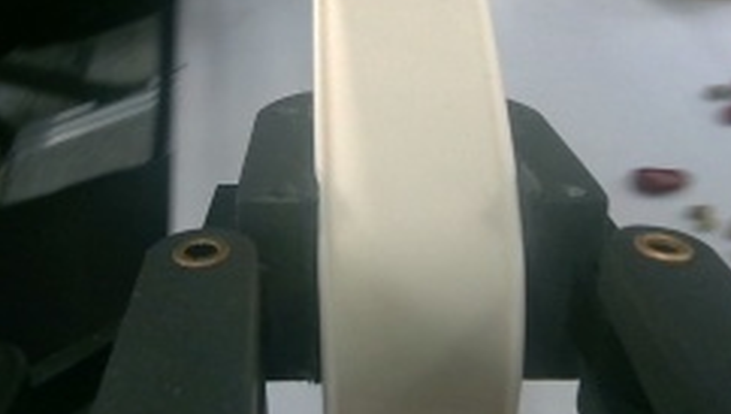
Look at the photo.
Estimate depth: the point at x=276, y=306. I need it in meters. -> I'd say 0.081m.
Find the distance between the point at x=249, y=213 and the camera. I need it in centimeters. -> It's roughly 7.9cm from the lens.
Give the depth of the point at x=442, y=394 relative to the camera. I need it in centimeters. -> Approximately 8.0cm.
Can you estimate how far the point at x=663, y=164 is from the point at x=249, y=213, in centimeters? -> roughly 17.7cm
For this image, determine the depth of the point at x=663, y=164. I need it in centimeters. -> It's roughly 21.7cm from the lens.
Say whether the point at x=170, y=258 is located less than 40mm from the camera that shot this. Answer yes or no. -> No
